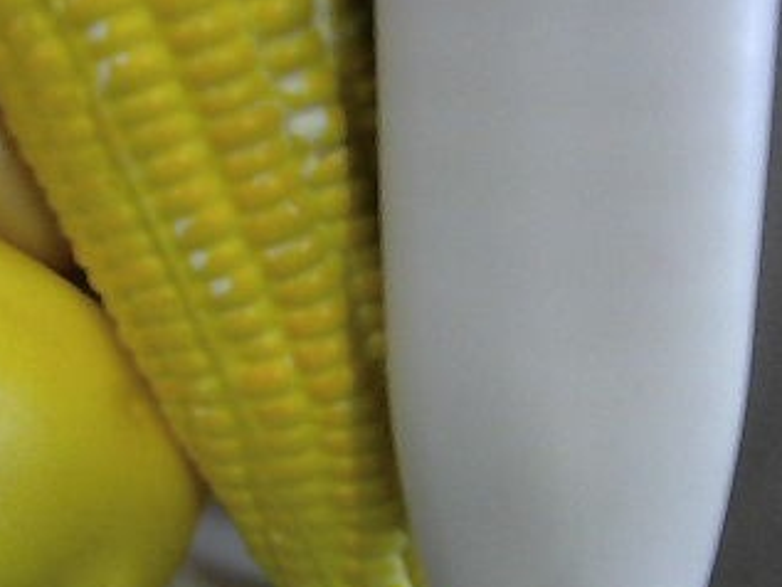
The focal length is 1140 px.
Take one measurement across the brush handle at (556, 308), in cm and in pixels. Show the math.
Real size ~ 3.6 cm
Edge pixels: (388, 308), (751, 308)
Size in pixels = 751 - 388 = 363 px
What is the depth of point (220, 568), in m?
0.17
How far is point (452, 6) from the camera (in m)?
0.10
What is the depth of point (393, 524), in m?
0.14
